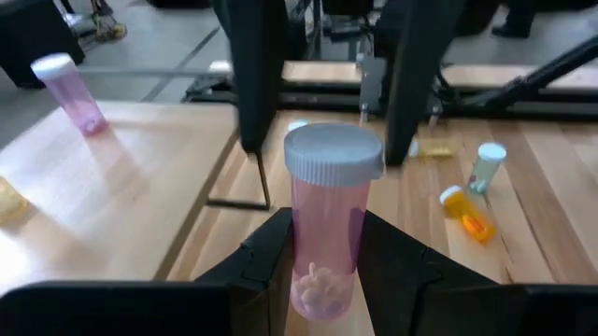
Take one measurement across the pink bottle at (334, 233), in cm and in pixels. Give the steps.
True size: about 6.6 cm
Endpoints: (334, 123), (334, 317)
Size in pixels = 317 - 123 = 194 px
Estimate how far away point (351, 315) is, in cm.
27.5
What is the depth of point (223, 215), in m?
0.372
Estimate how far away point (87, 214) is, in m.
0.197
